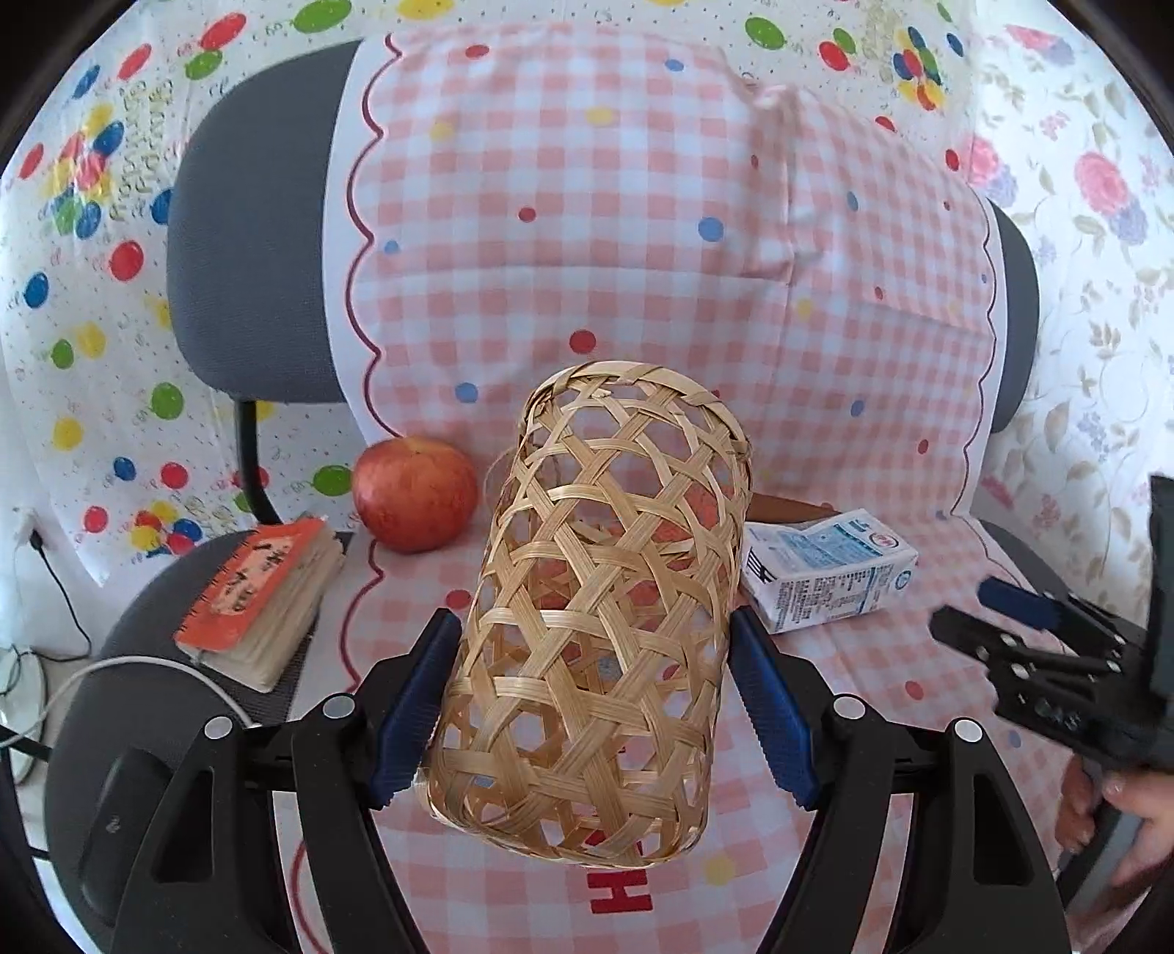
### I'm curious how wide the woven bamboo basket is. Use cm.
6.0 centimeters

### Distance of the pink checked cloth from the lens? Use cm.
20.6 centimeters

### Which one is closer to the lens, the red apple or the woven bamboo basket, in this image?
The woven bamboo basket

